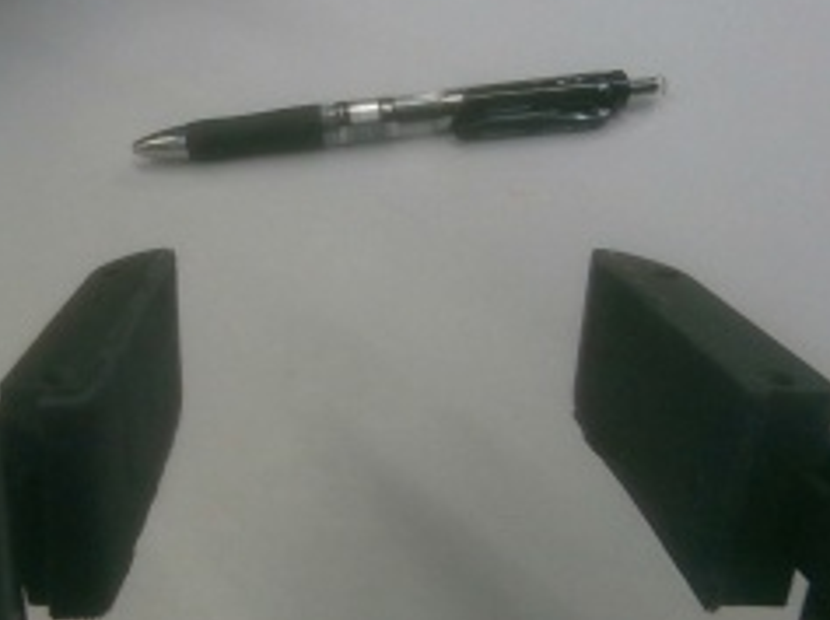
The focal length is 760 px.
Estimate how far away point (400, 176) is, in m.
0.21
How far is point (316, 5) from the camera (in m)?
0.27
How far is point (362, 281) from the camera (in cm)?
18.6
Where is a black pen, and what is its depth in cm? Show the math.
Location: (397, 113)
Edge pixels: (134, 151), (660, 93)
Span in the image = √((660 − 134)² + (151 − 93)²) = 529 px
Actual span ≈ 15.3 cm
Depth = focal length × actual span ÷ span in the image = 760 × 15.3 ÷ 529 = 22.0 cm
